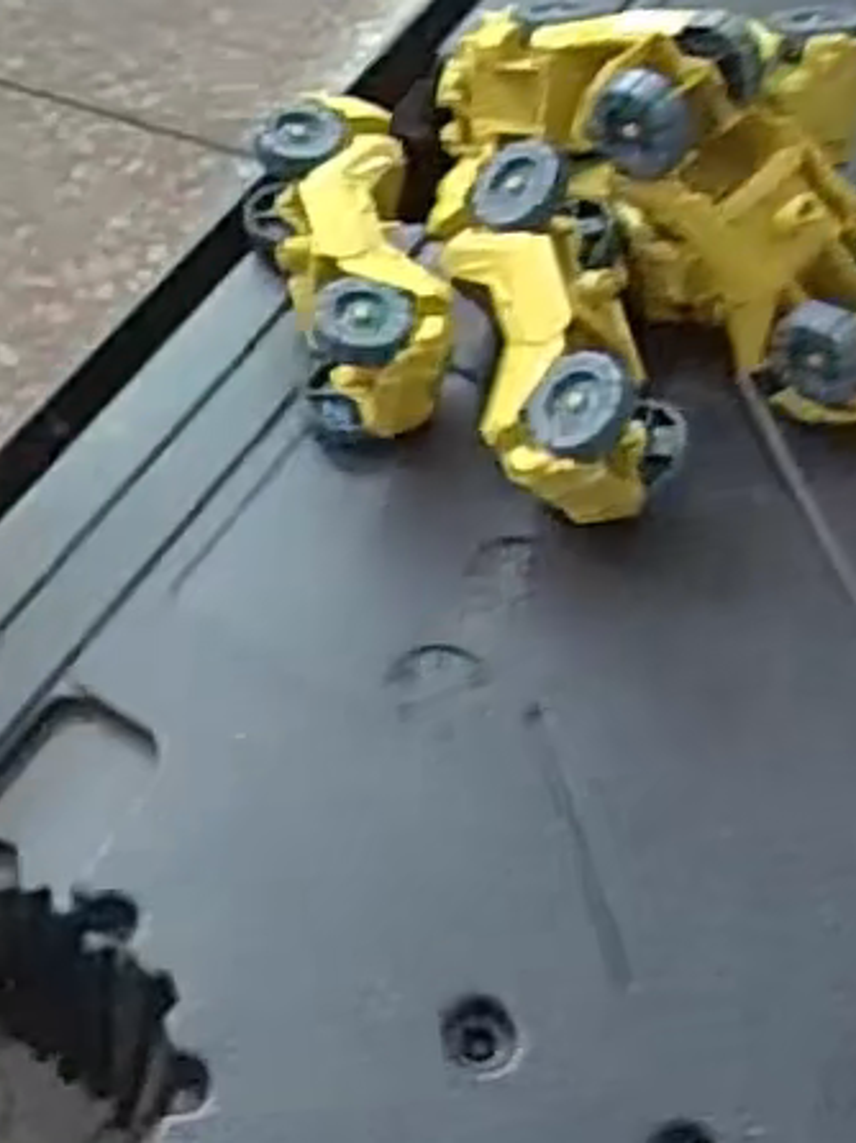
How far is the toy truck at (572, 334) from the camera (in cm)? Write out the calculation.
Edges: (482, 155), (621, 520)
Physical size ≈ 15.6 cm
Apparent size = sqrt((621 - 482)^2 + (520 - 155)^2) = 391 px
Focal length ≈ 1450 px
Distance = focal length * physical size / apparent size = 1450 * 15.6 / 391 = 57.9 cm
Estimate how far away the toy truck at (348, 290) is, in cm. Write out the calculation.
Edges: (295, 100), (408, 433)
Physical size ≈ 14.9 cm
Apparent size = sqrt((408 - 295)^2 + (433 - 100)^2) = 352 px
Distance = focal length * physical size / apparent size = 1450 * 14.9 / 352 = 61.4 cm
